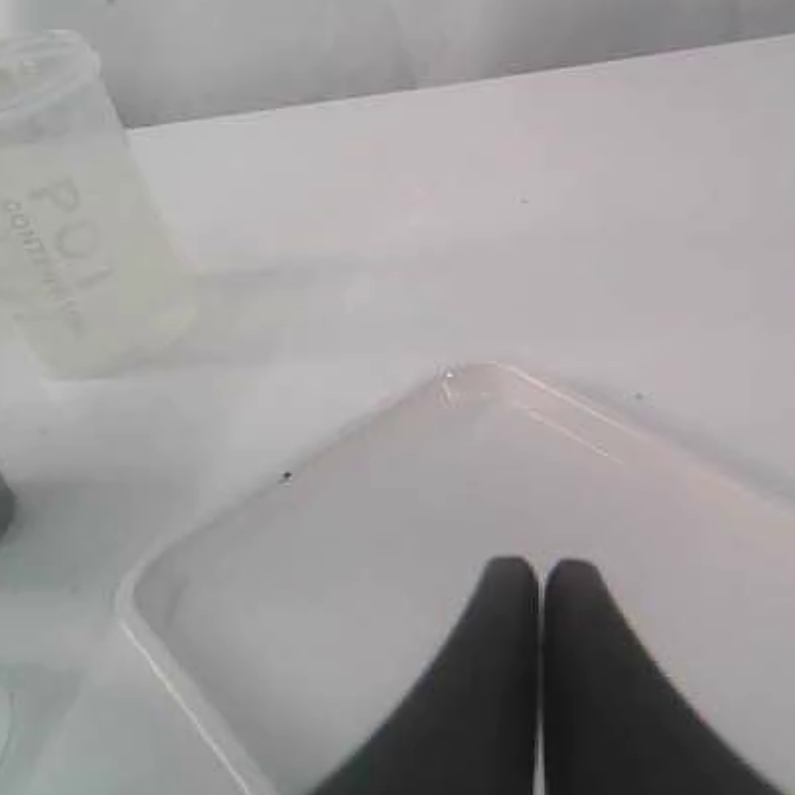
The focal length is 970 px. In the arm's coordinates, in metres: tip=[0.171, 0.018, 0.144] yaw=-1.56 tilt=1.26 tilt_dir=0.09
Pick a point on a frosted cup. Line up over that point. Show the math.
Frosted cup: at (50, 204)
Where the gripper would land: below the image
Error right in the image ≈ -0.228 m
Error up in the image ≈ 0.323 m
Image right, in the arm's axes = (cos(yaw), sin(yaw)) = (cos(-1.56), sin(-1.56)) = (0.011, -1.000)
Image up, in the arm's axes = (-sin(yaw), cos(yaw)) = (1.000, 0.011)
Move = error right · image right + error up · image up = -0.228 · (0.011, -1.000) + 0.323 · (1.000, 0.011) = (0.320, 0.232) m
Goal = tip + move = (0.171, 0.018) + (0.320, 0.232) = (0.491, 0.250) m
Distance to move = √(0.320² + 0.232²) = 0.395 m
Lined up to begin with (within 0.02 m)? 0.395 ≥ 0.02, so no
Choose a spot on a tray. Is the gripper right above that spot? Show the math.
Tray: at (292, 580)
Where the gripper would land: below the image
Error right in the image ≈ -0.117 m
Error up in the image ≈ 0.159 m
Image right, in the arm's axes = (cos(yaw), sin(yaw)) = (cos(-1.56), sin(-1.56)) = (0.011, -1.000)
Image up, in the arm's axes = (-sin(yaw), cos(yaw)) = (1.000, 0.011)
Move = error right · image right + error up · image up = -0.117 · (0.011, -1.000) + 0.159 · (1.000, 0.011) = (0.158, 0.119) m
Goal = tip + move = (0.171, 0.018) + (0.158, 0.119) = (0.329, 0.137) m
Distance to move = √(0.158² + 0.119²) = 0.198 m
Lined up (within 0.02 m)? 0.198 ≥ 0.02, so no
